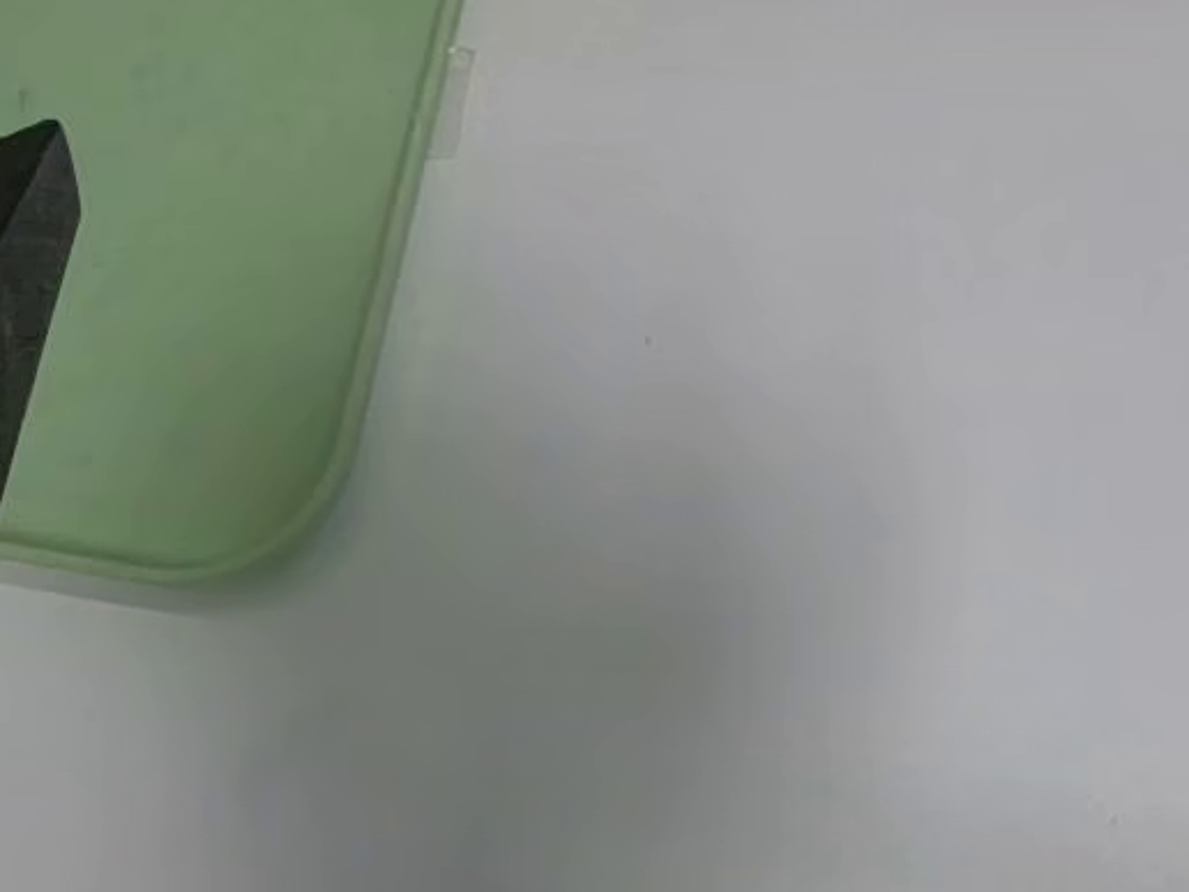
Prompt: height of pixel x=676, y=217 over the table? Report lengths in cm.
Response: about 0.0 centimeters

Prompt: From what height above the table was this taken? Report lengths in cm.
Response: about 29.8 centimeters

